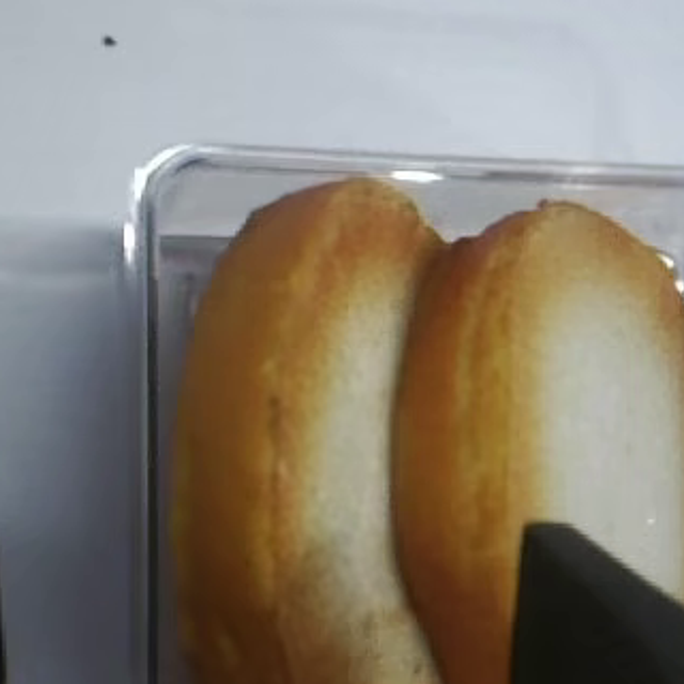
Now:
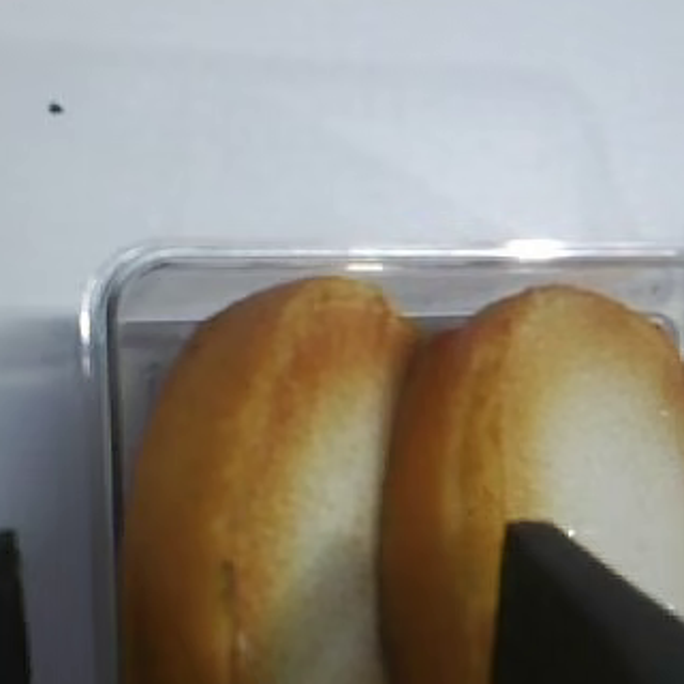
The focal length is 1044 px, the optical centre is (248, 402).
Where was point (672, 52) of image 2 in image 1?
[678, 5]
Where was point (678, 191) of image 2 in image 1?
[680, 135]
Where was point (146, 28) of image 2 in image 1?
out of view
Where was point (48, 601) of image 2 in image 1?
[89, 484]
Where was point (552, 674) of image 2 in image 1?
on the gripper
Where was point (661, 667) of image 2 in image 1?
on the gripper
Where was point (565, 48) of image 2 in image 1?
out of view
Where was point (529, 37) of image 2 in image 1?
out of view
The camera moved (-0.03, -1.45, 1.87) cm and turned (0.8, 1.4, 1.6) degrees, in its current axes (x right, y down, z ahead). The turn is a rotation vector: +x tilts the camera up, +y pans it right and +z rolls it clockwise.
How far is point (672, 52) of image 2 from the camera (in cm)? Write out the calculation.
Match in image 1: (678, 5)
Lens distortion: small
With the camera's turn undone = (678, 5) rotated by (-0.8, -1.4, -1.6) degrees = (635, 14)
Disparity in y = 14 - 52 = -38 px
Pixels from centre = 14 - 402 = -388 px
Depth = (focal length * move down - pixels from centre * move ahead) / disparity = (1044 * (-1.45) - (-388) * 1.87) / (-38) = (-1513.8 - (-725.56)) / (-38) = -788.24 / (-38) = 20.7 cm
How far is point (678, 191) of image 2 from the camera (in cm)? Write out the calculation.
Match in image 1: (680, 135)
Lens distortion: small
With the camera's turn undone = (680, 135) rotated by (-0.8, -1.4, -1.6) degrees = (642, 142)
Disparity in y = 142 - 191 = -49 px
Pixels from centre = 142 - 402 = -260 px
Depth = (focal length * move down - pixels from centre * move ahead) / disparity = (1044 * (-1.45) - (-260) * 1.87) / (-49) = (-1513.8 - (-486.2)) / (-49) = -1027.6 / (-49) = 21.0 cm
